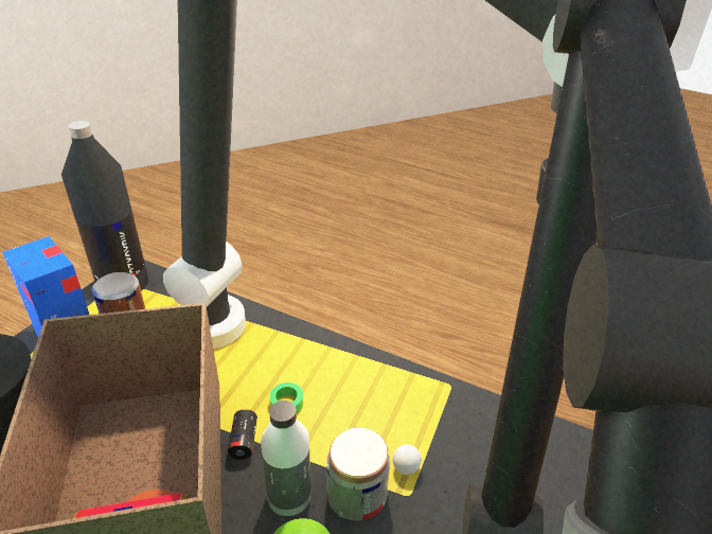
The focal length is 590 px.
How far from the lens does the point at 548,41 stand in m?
0.504

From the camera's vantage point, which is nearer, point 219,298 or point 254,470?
point 254,470

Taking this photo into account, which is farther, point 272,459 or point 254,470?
point 254,470

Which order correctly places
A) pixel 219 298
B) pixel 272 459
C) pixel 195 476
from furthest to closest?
1. pixel 219 298
2. pixel 195 476
3. pixel 272 459

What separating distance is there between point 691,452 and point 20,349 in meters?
0.835

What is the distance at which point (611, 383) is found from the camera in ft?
0.627

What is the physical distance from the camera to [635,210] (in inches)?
9.06

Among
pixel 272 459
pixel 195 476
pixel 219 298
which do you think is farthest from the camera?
pixel 219 298

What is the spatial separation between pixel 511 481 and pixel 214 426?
428mm

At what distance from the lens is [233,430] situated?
0.833 meters

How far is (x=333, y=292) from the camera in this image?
236.9 centimetres

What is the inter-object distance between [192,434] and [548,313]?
599 mm

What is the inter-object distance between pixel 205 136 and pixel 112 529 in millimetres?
456

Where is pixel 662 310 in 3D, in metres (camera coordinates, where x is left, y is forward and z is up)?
(-0.100, 0.186, -0.014)

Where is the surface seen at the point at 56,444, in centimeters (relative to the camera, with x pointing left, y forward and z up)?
(38.0, 78.6, -22.6)

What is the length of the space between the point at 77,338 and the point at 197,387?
18.6 centimetres

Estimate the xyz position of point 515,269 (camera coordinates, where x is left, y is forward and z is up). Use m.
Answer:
(-0.688, 2.515, -0.012)

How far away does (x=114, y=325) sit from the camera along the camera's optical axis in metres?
0.820

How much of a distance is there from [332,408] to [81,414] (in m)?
0.359

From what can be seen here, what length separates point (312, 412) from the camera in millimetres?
894

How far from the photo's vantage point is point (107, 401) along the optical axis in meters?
0.902

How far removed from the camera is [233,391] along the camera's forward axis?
3.036 ft
